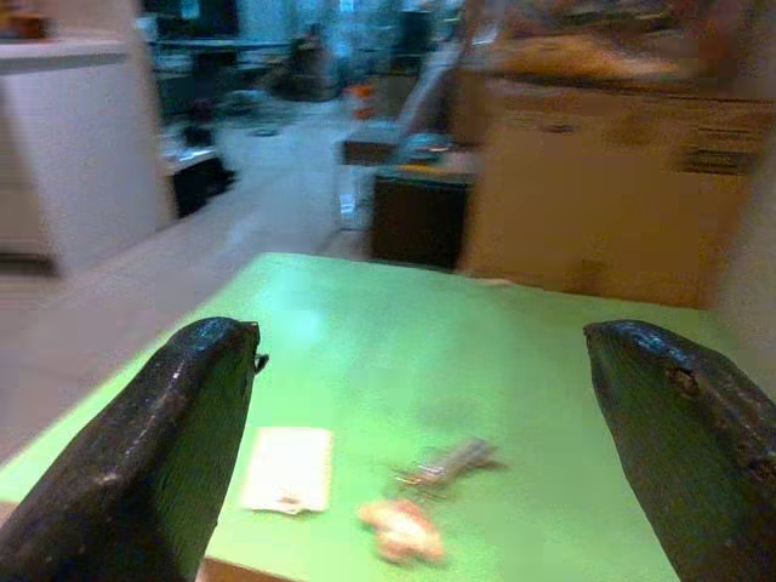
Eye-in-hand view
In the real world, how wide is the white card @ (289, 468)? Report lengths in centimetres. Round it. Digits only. 6
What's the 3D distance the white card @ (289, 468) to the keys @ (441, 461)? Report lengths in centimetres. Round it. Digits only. 12
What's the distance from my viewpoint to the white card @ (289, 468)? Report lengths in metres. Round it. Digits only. 0.37
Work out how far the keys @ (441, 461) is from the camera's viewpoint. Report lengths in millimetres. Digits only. 376
